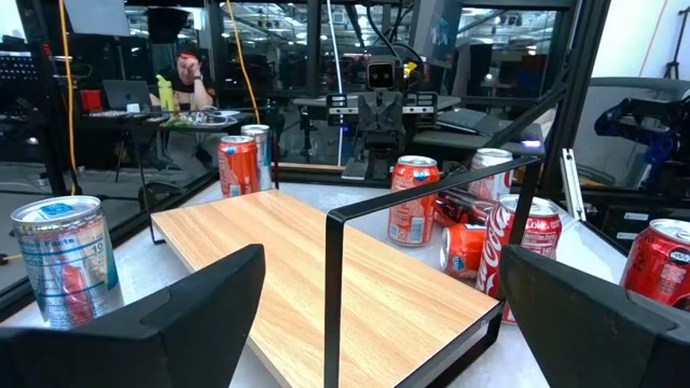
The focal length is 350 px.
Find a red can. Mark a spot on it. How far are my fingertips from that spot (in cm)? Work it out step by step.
Where the fingertips would meet: at (380, 258), depth: about 11.0 cm
Red can: at (238, 168), depth: about 58.2 cm
Ahead = object depth - fingertip depth = 58.2 - 11.0 = 47.2 cm
Right of the fingertips: about -19.2 cm
Down from the fingertips: about -6.8 cm
Distance = sqrt(ahead^2 + right^2 + down^2) = sqrt(47.2^2 + (-19.2)^2 + (-6.8)^2) = 51.4 cm
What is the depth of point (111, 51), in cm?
272.5
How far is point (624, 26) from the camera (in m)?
2.967
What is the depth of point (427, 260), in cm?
47.7
